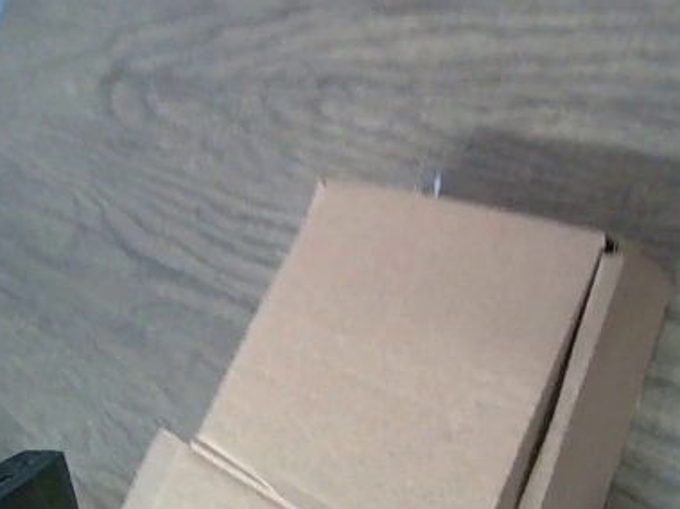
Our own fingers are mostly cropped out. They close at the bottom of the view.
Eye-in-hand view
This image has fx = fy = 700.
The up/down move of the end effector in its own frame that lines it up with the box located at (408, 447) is 0.06 meters down.
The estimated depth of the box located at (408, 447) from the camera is 0.19 meters.
